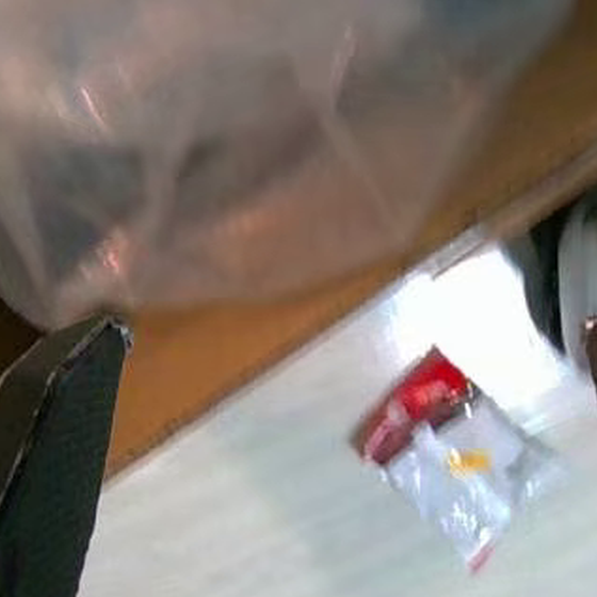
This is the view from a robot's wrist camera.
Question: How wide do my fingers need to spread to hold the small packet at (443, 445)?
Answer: Best guess: 11.3 cm.

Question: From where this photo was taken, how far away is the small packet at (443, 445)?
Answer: I'd estimate 66.1 cm.

